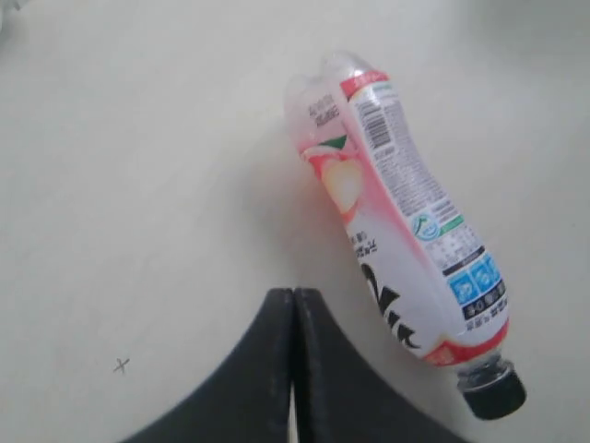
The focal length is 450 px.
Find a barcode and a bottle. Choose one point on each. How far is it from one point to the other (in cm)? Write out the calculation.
Barcode: pixel (373, 122), depth ≈ 23.7 cm
Bottle: pixel (437, 286), depth ≈ 22.2 cm
Gap in the image plane ≈ 8.7 cm
Depth gap = 23.7 − 22.2 = 1.5 cm
Straight-line distance = √(gap in the image plane² + depth gap²) = √(8.7² + 1.5²) = 8.8 cm
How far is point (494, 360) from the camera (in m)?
0.237
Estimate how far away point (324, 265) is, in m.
0.283
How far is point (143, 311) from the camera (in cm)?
26.4
